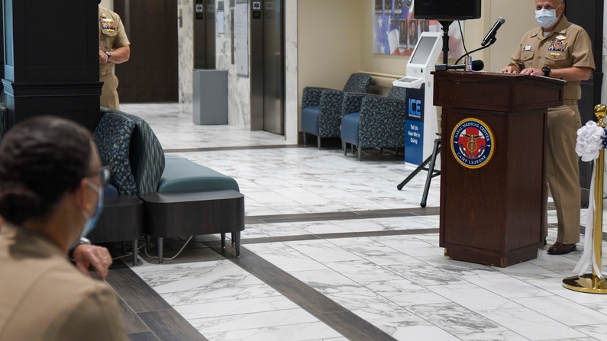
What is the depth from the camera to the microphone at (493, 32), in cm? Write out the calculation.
Opposite edges: (504, 18), (483, 47)
Real size across the line of sight ~ 25.0 cm
Apparent size = sqrt((504 - 483)**2 + (47 - 18)**2) = 36 px
Focal length ~ 900 px
Distance = focal length * real size / apparent size = 900 * 25.0 / 36 = 625.0 cm
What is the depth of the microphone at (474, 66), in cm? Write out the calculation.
Opposite edges: (435, 65), (483, 65)
Real size across the line of sight ~ 31.8 cm
Apparent size = 483 - 435 = 48 px
Distance = focal length * real size / apparent size = 900 * 31.8 / 48 = 596.2 cm
